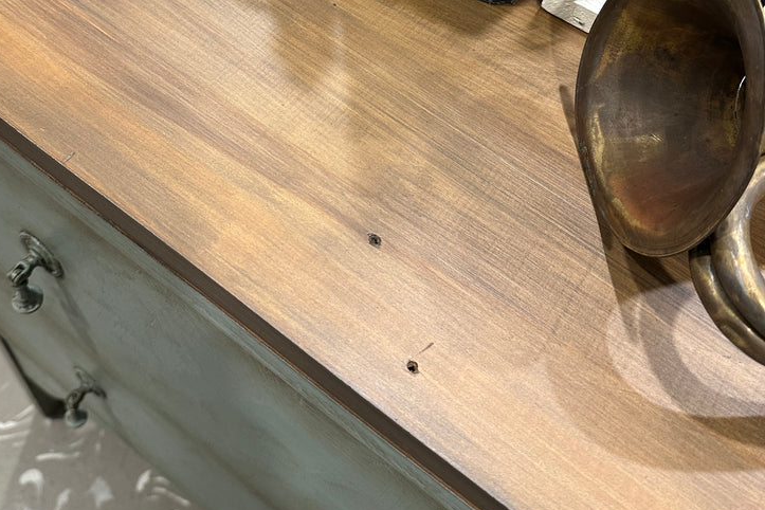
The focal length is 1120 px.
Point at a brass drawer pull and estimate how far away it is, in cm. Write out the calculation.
Location: (25, 269)
Opposite edges: (22, 312), (38, 239)
Size in pixels = √((38 - 22)² + (312 - 239)²) = 75 px
Physical size ≈ 4.2 cm
Depth = focal length · physical size / size in pixels = 1120 · 4.2 / 75 = 62.7 cm
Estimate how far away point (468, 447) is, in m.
0.473
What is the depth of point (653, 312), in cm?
51.3
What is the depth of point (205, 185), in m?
0.531
